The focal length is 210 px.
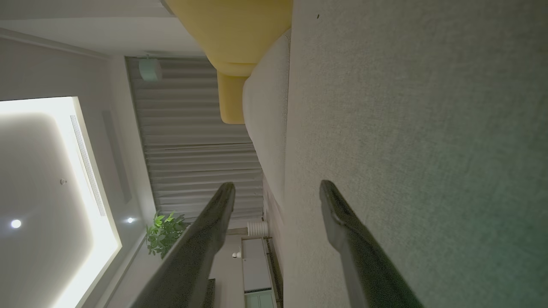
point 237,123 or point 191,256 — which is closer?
point 191,256

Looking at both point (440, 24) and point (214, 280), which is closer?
point (440, 24)

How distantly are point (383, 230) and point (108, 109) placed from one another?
4100 mm

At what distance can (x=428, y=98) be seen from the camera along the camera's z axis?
4.03 inches

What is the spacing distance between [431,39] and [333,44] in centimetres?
10.6

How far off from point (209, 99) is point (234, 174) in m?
1.390

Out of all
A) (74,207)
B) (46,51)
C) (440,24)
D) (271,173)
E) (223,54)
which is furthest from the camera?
(74,207)

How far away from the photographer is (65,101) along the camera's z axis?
2.395m

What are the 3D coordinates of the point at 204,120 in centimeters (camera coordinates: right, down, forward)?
(-119.3, -86.2, 361.0)

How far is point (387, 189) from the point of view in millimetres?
133

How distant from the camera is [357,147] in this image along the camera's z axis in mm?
160

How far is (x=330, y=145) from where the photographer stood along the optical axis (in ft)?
0.657

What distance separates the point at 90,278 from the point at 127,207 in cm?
118.8

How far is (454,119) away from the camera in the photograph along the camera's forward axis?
3.60 inches

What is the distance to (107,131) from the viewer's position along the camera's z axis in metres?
3.109

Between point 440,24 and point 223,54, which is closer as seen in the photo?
point 440,24

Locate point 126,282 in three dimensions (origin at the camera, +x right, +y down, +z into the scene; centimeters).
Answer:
(-208.0, 156.7, 288.0)

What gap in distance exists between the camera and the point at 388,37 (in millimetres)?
124

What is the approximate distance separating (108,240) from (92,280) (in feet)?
2.227

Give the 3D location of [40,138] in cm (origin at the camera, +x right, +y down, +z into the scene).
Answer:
(-251.6, -34.7, 214.3)

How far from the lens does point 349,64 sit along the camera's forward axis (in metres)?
0.165

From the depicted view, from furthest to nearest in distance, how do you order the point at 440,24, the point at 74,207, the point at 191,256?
the point at 74,207
the point at 440,24
the point at 191,256

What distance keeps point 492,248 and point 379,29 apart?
132 millimetres
